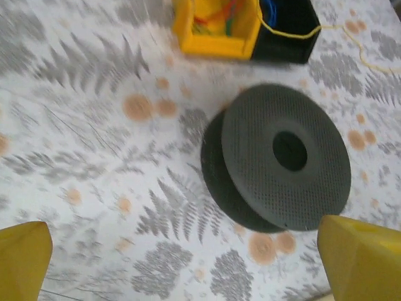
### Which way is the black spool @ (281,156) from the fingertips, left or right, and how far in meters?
0.139 to the right

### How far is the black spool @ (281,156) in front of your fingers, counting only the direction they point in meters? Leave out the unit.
0.254

